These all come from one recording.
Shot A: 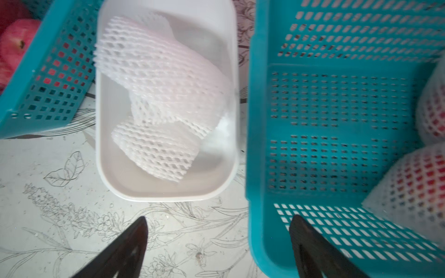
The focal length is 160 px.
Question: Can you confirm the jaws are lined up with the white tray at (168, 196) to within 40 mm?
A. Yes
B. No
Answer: B. No

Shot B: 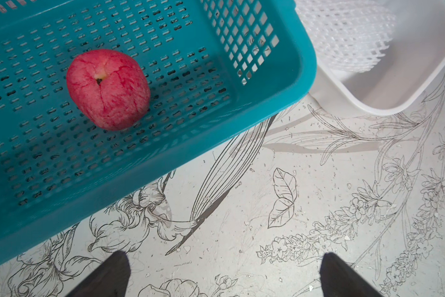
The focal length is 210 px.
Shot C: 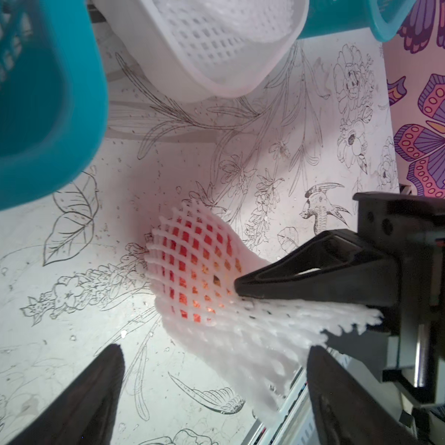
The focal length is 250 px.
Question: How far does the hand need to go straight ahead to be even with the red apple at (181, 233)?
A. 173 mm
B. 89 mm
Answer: B. 89 mm

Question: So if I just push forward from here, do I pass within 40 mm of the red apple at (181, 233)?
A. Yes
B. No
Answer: A. Yes

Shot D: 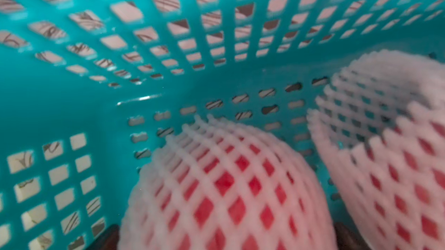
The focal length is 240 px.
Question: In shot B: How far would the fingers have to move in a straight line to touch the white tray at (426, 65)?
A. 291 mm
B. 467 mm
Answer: A. 291 mm

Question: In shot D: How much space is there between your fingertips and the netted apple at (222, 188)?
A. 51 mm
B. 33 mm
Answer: B. 33 mm

